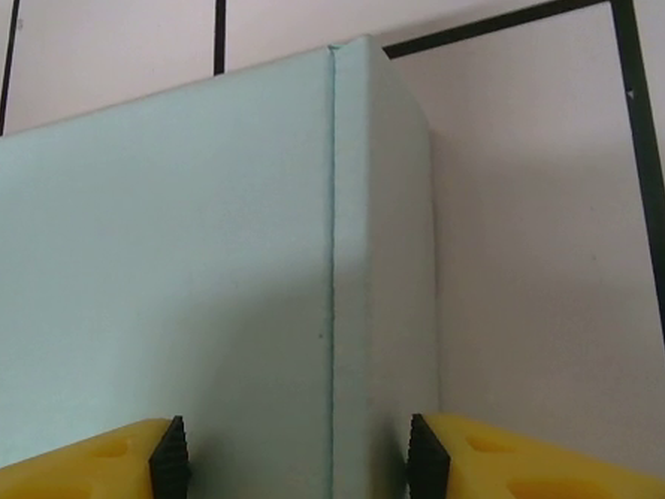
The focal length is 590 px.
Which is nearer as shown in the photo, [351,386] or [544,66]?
[351,386]

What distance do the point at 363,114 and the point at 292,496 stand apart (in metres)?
0.060

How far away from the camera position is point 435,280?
0.127m

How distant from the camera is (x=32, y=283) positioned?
12.1 centimetres

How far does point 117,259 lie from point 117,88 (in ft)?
0.306

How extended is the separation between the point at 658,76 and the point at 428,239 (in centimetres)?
5.3

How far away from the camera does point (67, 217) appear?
12.0 centimetres

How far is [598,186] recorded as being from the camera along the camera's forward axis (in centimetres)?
11.7

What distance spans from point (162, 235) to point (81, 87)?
111 millimetres

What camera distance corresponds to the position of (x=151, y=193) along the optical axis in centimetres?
11.0

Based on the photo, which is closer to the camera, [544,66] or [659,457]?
[659,457]

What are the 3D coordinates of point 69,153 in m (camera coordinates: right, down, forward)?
(-0.057, -0.021, 0.124)

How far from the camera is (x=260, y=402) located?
0.092 metres

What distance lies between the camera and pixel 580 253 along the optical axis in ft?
0.380

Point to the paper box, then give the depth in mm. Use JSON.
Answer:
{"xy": [106, 299], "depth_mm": 110}

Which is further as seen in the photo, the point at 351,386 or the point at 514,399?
the point at 514,399

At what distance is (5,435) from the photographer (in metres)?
0.117

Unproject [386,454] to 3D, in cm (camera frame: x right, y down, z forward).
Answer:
(0.8, 3.1, 9.0)
